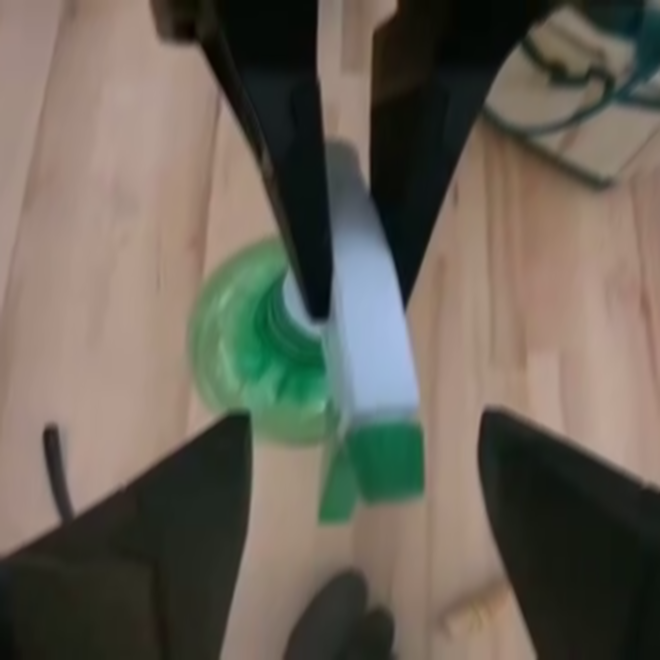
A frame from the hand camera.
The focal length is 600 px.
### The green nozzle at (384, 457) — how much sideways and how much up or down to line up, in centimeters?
Right: 0.3 cm, then down: 0.5 cm

